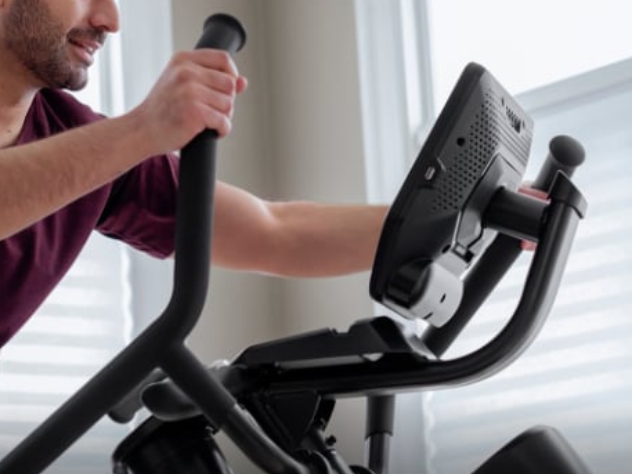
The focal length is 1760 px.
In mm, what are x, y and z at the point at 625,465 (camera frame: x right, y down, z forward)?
(613, 453, 3541)

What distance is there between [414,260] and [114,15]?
2.22ft

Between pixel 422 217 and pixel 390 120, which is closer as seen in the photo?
pixel 422 217

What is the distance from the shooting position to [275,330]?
14.1ft

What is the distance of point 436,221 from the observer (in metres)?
1.45

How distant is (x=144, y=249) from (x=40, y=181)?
2.17 feet

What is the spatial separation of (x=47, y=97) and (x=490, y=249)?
27.9 inches

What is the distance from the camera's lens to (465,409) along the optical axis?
12.6 feet

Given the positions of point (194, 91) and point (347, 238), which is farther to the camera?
point (347, 238)

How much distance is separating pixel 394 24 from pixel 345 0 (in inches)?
5.9

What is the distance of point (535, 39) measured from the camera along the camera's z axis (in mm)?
3902

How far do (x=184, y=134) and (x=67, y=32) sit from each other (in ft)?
1.91

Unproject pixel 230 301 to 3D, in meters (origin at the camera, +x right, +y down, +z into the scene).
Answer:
(-0.20, 0.15, 4.18)

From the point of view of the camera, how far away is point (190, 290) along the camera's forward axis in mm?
1401

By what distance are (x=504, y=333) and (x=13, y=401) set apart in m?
2.44

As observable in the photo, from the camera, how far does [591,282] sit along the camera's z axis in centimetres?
363

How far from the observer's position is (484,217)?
59.2 inches

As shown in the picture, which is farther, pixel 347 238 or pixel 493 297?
pixel 493 297

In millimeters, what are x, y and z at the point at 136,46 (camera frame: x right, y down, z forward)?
(-418, -445, 4083)

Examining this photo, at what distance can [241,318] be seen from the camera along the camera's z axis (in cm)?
418

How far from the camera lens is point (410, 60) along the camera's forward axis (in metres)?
4.06

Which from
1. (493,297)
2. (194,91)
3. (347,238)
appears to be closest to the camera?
(194,91)

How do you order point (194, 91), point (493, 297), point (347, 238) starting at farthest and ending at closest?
point (493, 297)
point (347, 238)
point (194, 91)
